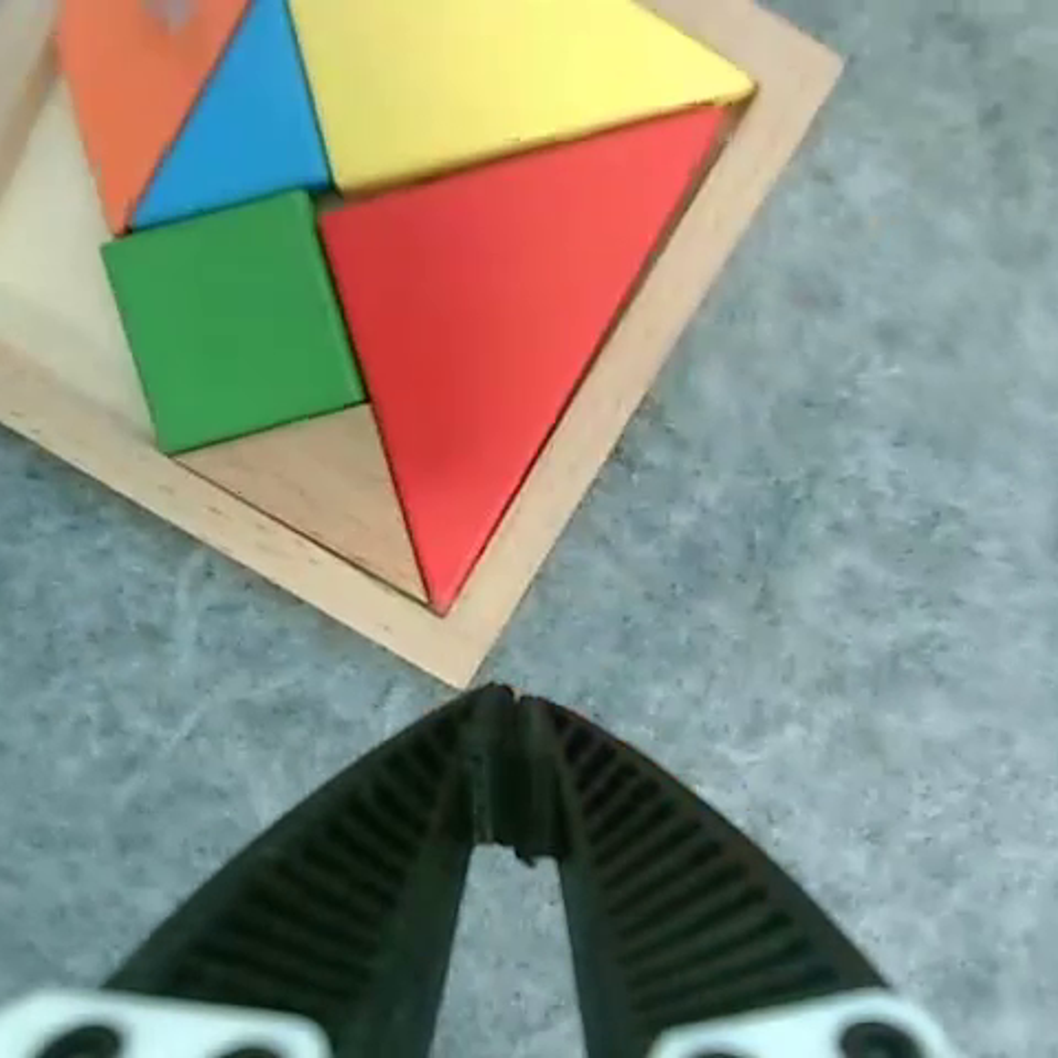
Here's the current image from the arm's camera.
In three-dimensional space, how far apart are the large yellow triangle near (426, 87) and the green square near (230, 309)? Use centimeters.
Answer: 4.8 cm
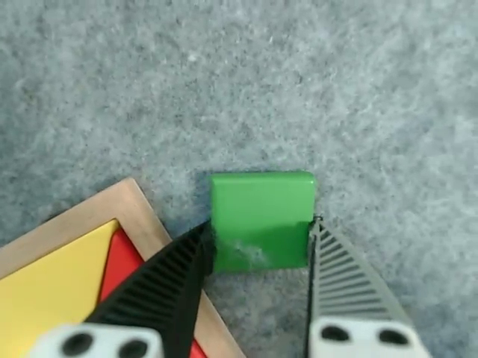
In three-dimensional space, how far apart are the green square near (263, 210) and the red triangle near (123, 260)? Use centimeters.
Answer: 5.4 cm
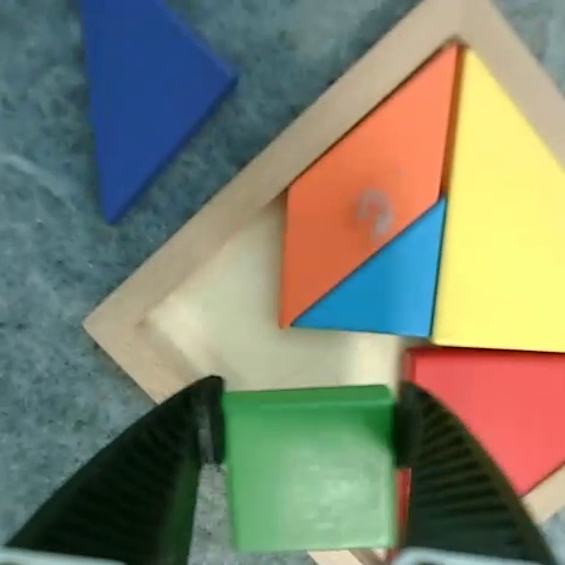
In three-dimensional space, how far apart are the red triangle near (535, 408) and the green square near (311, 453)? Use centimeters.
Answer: 6.5 cm
